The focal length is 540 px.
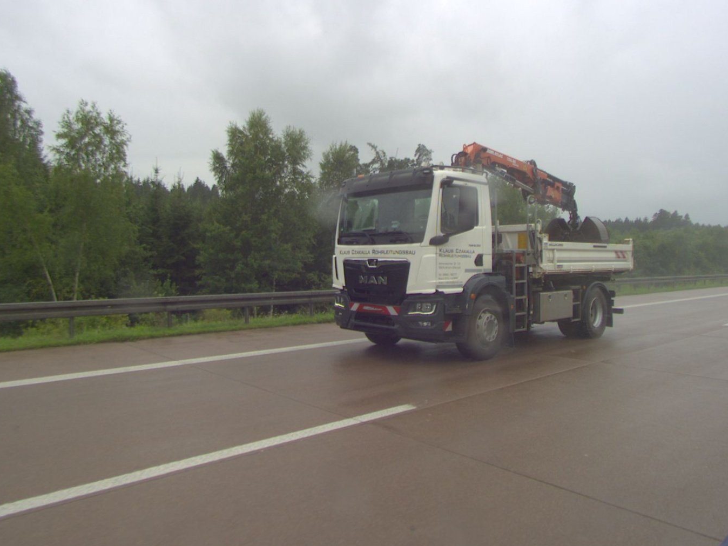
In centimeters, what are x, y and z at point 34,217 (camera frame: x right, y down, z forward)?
(-1444, -231, 2242)

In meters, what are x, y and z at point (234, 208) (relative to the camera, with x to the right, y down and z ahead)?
(-7.72, -3.68, 31.32)

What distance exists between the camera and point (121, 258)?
28.2m

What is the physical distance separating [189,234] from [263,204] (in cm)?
799

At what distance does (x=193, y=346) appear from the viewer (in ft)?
29.9

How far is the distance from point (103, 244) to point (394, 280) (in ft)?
65.3

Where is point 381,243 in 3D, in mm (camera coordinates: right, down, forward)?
(282, -466, 8786)

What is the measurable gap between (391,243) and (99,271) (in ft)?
69.1

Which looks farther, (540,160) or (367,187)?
(540,160)

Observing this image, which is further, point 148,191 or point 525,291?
point 148,191

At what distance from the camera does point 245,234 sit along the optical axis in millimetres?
28984

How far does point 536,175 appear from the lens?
37.7ft

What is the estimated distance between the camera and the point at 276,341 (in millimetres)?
9734

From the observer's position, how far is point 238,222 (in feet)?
96.3

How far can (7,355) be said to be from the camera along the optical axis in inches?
323

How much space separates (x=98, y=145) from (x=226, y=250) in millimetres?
8420

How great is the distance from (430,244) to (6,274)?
22.4m

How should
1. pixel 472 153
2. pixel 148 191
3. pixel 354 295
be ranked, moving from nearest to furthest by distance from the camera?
pixel 354 295
pixel 472 153
pixel 148 191

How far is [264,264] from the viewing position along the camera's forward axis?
29.1m

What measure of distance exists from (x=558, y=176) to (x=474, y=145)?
3.07 meters

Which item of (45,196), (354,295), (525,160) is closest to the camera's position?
(354,295)

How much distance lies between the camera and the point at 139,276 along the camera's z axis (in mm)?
28150

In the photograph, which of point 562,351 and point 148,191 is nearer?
point 562,351
